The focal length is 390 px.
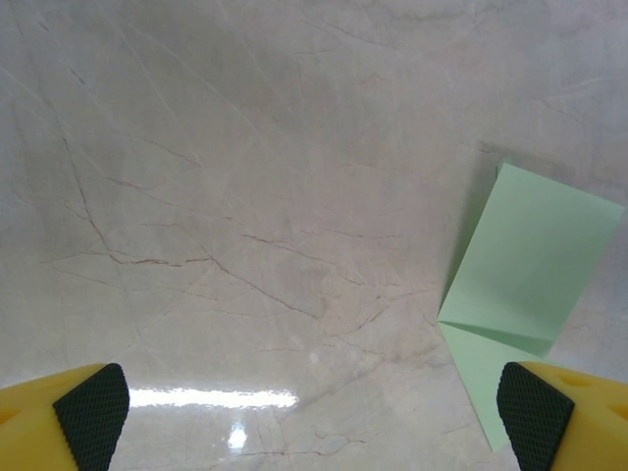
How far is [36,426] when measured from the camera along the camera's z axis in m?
0.064

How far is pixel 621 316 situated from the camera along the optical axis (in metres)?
0.363

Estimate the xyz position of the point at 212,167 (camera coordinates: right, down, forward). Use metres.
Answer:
(-0.037, -0.027, 0.148)

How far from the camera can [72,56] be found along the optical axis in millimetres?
121

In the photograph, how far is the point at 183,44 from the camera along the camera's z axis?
13.7cm

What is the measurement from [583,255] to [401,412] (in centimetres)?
14.4

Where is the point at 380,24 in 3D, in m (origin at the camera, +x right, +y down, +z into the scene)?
(0.033, -0.099, 0.178)

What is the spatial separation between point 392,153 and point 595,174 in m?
0.213

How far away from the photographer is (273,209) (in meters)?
0.164

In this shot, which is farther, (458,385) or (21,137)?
(458,385)

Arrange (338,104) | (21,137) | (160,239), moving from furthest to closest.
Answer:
(338,104), (160,239), (21,137)

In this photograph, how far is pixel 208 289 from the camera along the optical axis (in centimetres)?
15.4

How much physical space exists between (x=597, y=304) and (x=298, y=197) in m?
0.315

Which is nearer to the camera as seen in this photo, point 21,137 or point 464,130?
point 21,137

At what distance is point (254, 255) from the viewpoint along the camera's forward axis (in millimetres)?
163

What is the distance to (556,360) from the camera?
31.0 centimetres

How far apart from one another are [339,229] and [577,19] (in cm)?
23.4

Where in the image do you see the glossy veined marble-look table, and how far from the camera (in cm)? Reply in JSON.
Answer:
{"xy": [245, 196], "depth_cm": 15.7}
